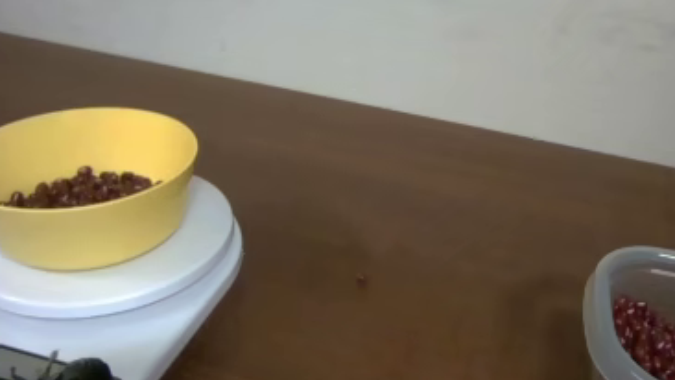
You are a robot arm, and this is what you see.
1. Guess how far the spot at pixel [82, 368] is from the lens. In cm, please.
Depth: 9.3 centimeters.
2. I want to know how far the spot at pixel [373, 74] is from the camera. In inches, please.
It's about 24.8 inches away.
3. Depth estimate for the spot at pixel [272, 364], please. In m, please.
Approximately 0.330 meters.
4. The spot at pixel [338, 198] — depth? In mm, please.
479 millimeters, roughly.
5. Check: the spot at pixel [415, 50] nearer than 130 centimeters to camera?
Yes
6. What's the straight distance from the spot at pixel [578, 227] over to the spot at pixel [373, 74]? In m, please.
Somewhere around 0.276 meters.
